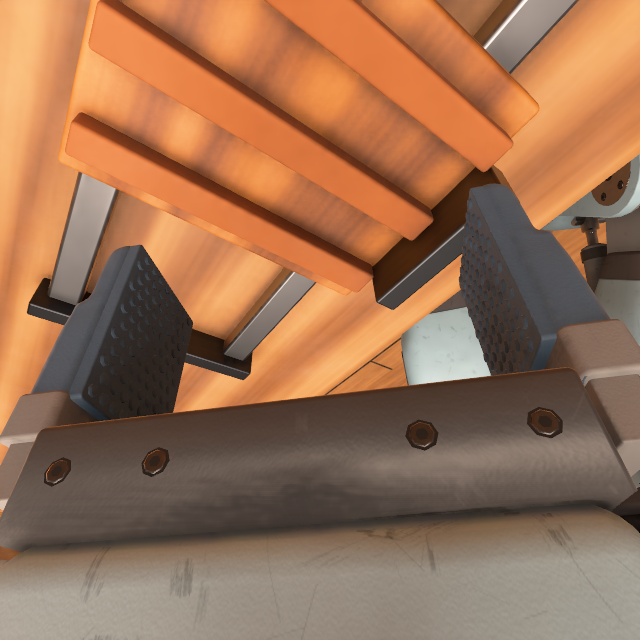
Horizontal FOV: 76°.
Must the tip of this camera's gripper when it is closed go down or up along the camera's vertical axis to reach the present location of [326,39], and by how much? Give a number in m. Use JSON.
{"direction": "up", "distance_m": 0.088}

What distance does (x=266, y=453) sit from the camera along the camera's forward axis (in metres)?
0.064

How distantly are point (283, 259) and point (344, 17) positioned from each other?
0.130 m

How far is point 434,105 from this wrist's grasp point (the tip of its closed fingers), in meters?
0.099

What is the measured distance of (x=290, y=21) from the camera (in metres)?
0.158

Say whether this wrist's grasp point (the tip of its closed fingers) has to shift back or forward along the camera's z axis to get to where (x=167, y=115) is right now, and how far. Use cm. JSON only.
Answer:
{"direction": "forward", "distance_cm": 5.4}

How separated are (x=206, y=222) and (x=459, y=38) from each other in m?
0.149

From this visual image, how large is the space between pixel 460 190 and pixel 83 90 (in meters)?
0.180

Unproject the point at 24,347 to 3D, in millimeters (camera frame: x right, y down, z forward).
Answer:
(-292, 27, 402)

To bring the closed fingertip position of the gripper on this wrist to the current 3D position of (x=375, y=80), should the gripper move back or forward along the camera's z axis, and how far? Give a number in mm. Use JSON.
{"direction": "forward", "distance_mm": 34}

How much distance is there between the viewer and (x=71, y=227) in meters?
0.274

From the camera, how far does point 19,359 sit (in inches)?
16.41

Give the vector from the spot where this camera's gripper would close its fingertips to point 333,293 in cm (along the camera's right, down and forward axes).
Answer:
(1.5, -0.6, 22.6)

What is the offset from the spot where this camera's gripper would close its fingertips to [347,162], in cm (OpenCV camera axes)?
(1.6, -5.7, 6.2)

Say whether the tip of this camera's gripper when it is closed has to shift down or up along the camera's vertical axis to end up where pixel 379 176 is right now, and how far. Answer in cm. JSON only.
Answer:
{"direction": "up", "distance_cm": 5.5}

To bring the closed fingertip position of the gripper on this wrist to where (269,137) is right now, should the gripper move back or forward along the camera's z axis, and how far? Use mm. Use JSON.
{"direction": "forward", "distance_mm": 50}

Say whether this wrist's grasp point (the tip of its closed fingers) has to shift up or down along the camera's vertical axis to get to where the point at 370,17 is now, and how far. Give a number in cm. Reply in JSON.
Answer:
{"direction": "up", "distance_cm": 9.3}

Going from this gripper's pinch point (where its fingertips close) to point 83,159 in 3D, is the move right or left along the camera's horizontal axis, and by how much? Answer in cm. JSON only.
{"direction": "left", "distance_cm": 10.5}

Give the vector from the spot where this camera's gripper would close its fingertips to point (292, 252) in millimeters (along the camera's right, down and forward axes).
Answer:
(-13, -21, 101)

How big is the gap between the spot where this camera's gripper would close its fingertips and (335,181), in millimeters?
85
